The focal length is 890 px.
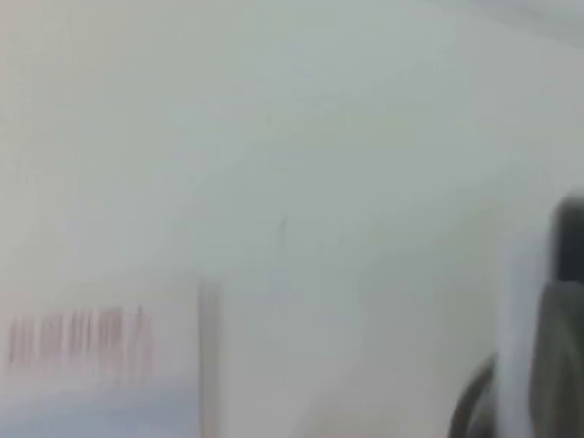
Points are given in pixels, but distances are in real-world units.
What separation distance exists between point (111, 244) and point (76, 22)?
18.8 centimetres

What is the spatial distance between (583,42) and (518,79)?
0.187 ft

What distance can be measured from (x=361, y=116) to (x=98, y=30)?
185 millimetres

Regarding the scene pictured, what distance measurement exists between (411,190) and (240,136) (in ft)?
0.359

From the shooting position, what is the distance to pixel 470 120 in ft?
1.658

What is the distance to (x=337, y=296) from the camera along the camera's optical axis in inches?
17.22

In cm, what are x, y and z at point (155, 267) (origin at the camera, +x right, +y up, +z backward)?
(-6.9, -2.4, -45.2)

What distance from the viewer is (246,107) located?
534mm

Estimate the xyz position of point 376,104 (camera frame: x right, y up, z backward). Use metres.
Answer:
(0.049, 0.067, -0.521)

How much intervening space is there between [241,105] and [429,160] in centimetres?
12.1

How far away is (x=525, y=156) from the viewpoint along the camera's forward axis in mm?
484

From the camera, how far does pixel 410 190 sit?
1.560ft

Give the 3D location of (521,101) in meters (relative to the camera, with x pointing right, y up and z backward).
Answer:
(0.131, 0.068, -0.513)

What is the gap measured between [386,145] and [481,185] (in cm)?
5.8

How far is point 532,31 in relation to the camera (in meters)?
0.557

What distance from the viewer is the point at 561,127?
1.643ft

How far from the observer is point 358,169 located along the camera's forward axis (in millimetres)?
489

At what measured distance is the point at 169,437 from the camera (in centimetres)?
38.5
